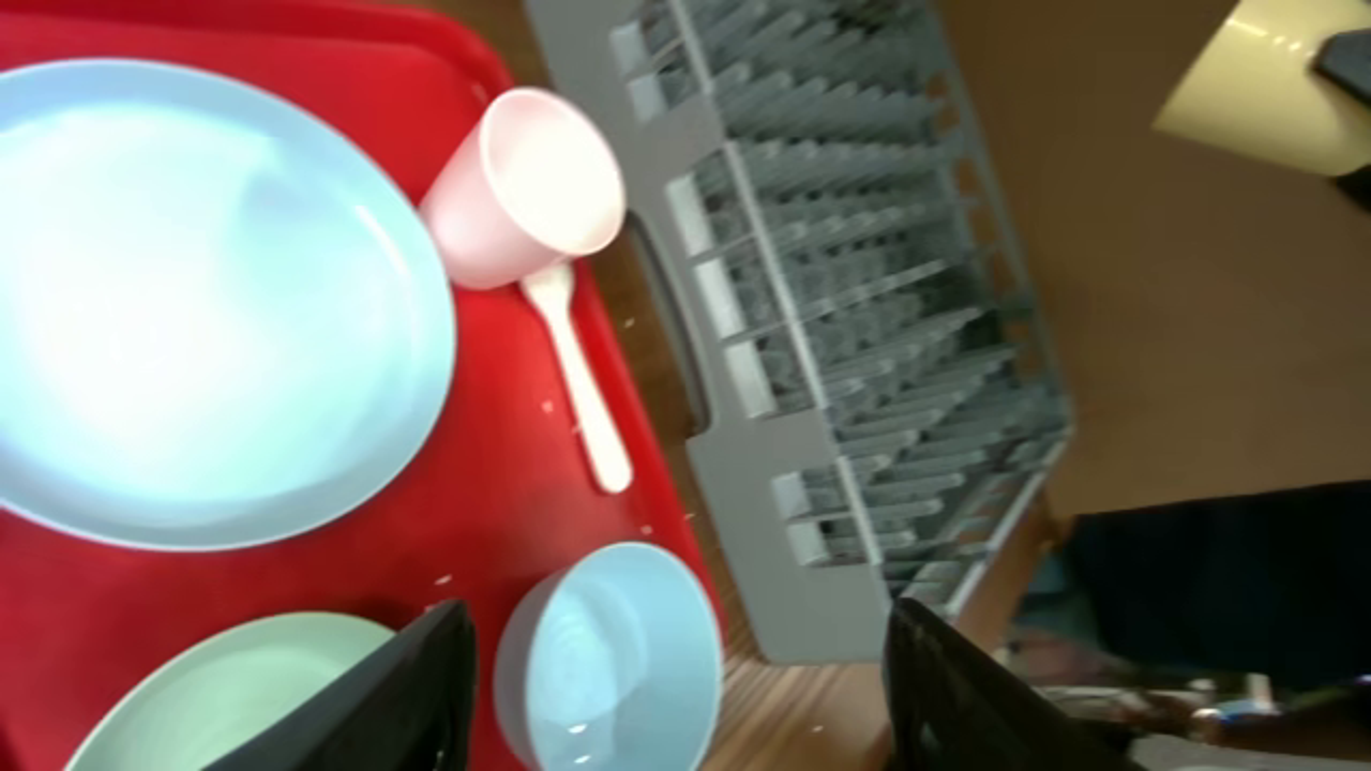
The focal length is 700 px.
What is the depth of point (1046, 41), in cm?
71.0
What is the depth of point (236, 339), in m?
0.27
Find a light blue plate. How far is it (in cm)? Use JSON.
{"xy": [230, 330], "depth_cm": 27.2}
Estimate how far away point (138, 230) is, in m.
0.26
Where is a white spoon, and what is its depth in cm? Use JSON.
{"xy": [607, 446], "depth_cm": 38.9}
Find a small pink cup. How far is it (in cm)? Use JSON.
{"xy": [545, 200], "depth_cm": 32.8}
